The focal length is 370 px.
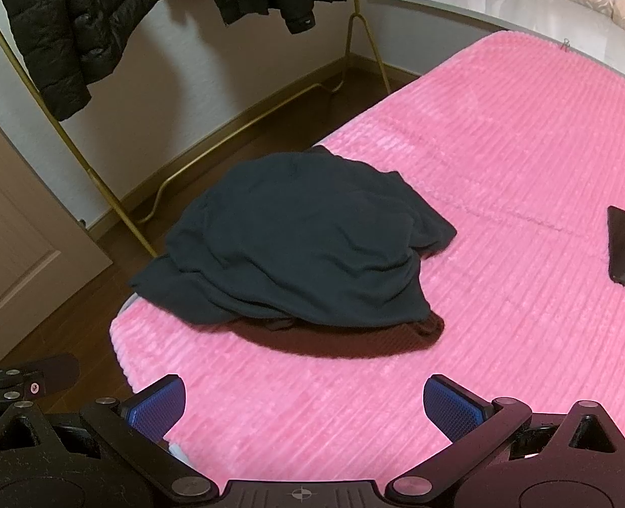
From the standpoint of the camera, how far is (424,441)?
34.5 cm

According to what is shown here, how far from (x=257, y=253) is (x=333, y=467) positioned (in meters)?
0.264

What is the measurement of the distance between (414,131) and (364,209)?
0.239 m

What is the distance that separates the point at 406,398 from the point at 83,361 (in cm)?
110.0

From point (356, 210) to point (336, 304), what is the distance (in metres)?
0.123

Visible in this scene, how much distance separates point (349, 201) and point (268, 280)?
141mm

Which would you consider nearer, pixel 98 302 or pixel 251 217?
pixel 251 217

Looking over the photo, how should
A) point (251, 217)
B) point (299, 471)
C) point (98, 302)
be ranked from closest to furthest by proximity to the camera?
point (299, 471), point (251, 217), point (98, 302)

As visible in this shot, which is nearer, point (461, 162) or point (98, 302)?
point (461, 162)

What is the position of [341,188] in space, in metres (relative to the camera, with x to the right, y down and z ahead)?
(0.038, -0.086, 0.477)

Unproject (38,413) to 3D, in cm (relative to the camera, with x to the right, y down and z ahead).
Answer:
(-6.7, 3.8, 6.6)

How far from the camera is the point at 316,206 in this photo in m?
0.465

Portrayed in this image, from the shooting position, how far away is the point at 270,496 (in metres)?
0.051

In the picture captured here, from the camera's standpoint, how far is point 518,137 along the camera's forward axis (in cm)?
53.4

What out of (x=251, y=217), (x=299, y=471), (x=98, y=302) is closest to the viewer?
(x=299, y=471)

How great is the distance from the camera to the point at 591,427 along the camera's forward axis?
0.217 ft

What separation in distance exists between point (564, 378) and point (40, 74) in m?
0.951

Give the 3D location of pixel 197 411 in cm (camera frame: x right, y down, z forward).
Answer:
(-13.8, 19.0, 40.3)

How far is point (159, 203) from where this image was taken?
1.335 meters

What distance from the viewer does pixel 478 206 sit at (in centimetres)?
48.9

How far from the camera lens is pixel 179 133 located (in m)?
1.256

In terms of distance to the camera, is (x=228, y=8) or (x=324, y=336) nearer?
(x=324, y=336)

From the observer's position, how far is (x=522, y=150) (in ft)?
1.704
